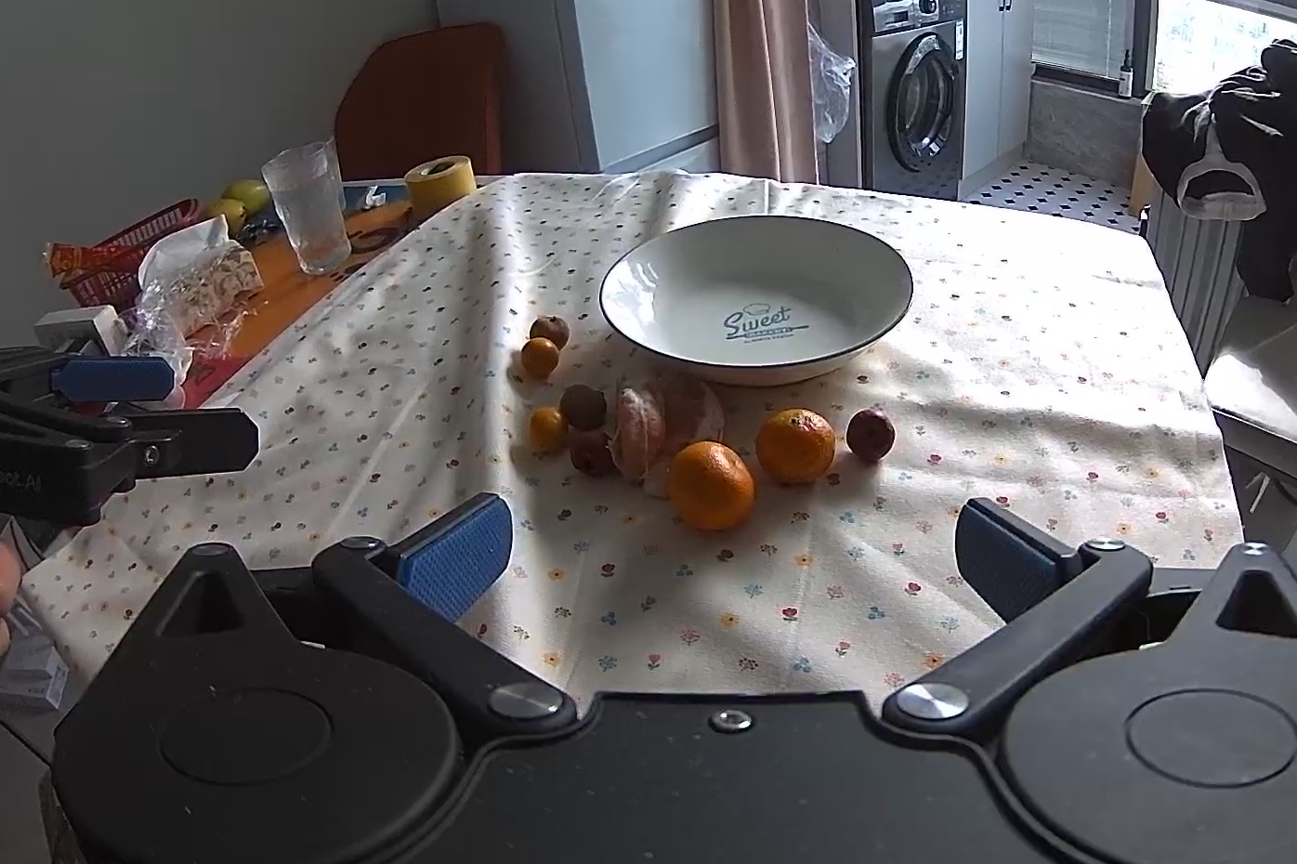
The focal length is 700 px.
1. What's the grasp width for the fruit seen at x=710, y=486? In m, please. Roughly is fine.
0.04 m.
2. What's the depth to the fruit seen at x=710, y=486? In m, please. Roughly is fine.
0.31 m.
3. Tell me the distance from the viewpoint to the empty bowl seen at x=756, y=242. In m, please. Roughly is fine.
0.53 m.
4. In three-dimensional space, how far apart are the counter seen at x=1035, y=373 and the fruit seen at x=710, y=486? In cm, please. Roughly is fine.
22 cm.
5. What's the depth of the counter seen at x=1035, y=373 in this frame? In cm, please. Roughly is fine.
40 cm.
